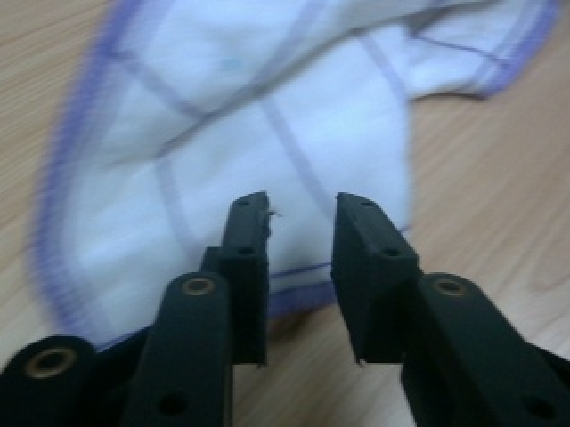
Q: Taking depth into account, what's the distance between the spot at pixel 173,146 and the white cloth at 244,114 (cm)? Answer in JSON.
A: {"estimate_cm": 2.7}
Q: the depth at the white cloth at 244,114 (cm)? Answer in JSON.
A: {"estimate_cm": 13.4}
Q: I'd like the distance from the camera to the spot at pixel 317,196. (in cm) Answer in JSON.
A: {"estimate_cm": 11.9}
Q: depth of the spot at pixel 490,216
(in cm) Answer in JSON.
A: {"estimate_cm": 13.6}
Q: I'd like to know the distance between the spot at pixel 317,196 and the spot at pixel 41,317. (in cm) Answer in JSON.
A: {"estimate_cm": 9.4}
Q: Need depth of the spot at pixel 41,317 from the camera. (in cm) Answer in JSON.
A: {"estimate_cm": 11.6}
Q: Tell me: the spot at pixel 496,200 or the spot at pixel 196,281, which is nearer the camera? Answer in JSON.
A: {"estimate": "spot at pixel 196,281"}
